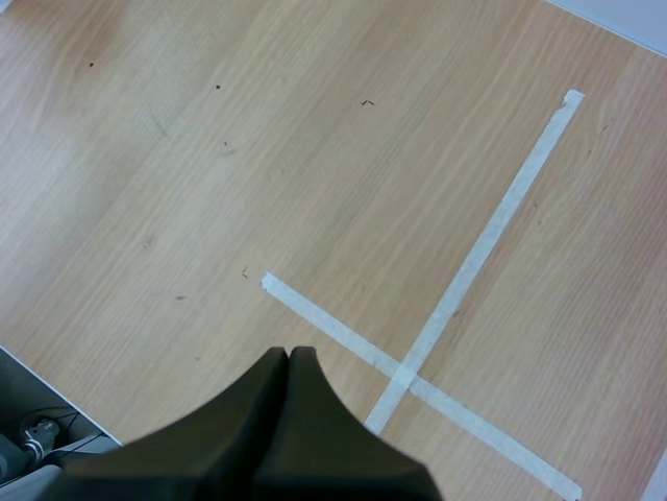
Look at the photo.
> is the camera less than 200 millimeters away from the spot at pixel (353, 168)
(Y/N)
N
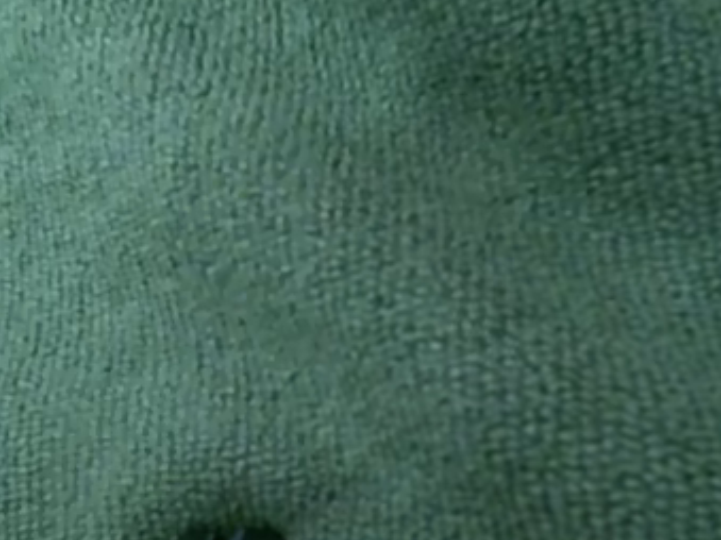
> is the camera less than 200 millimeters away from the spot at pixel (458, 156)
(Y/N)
Y
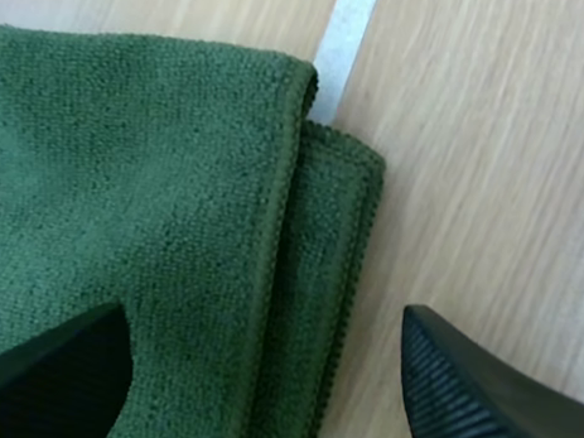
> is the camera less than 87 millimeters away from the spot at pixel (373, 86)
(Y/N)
N
